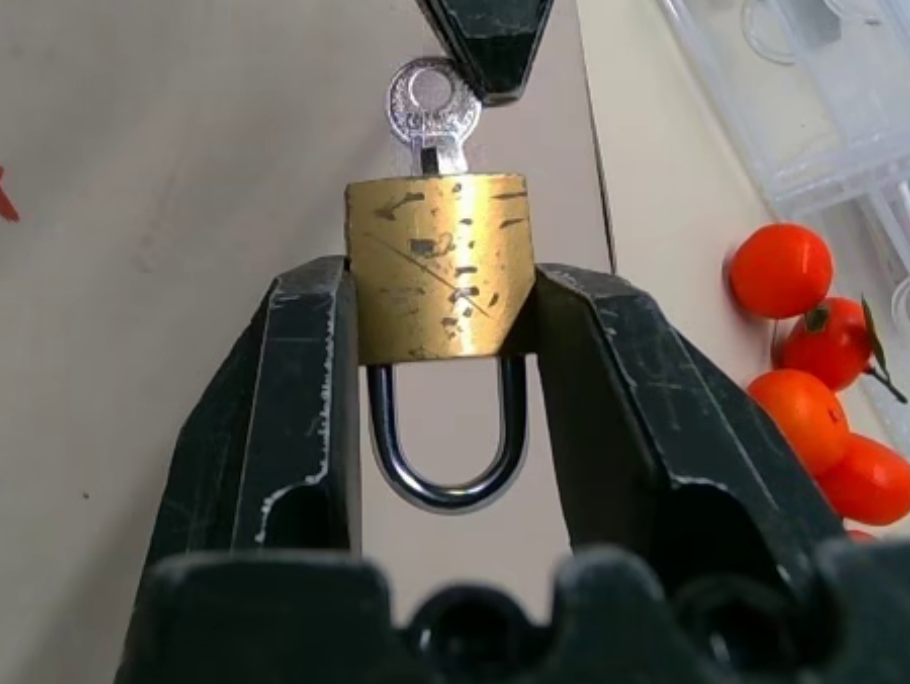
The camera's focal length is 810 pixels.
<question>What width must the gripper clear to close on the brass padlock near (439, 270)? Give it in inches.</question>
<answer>Around 0.9 in.</answer>
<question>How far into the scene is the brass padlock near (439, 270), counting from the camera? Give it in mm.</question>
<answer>Around 101 mm.</answer>
